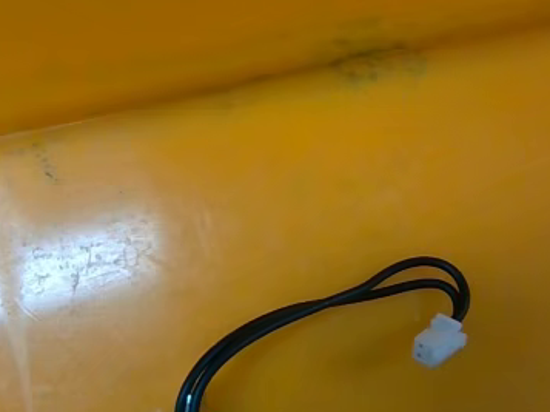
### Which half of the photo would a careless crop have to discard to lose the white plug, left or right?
right

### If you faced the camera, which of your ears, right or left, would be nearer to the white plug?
left

